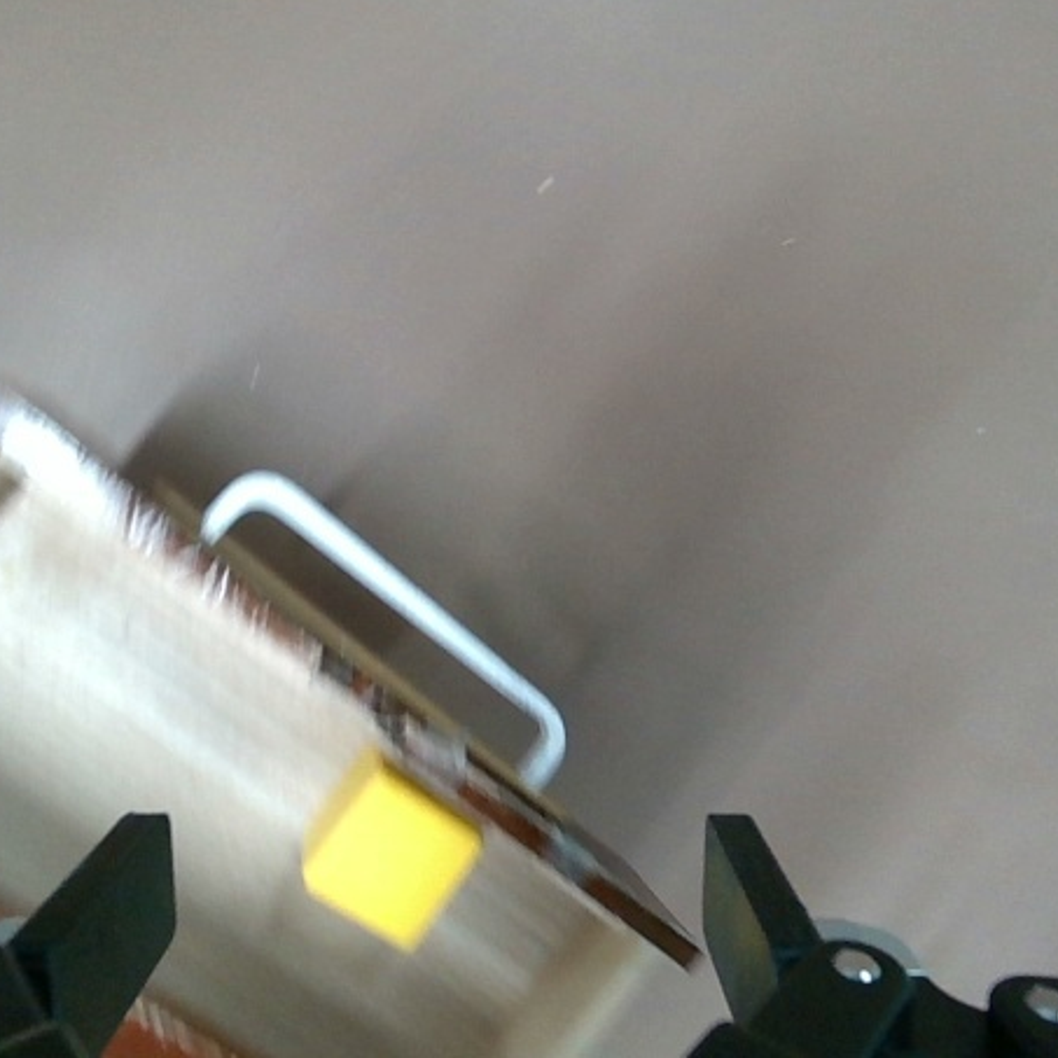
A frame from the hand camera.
Tell me how wide the cube is. Use a full sentence. -> The true width of the cube is 6 centimeters.
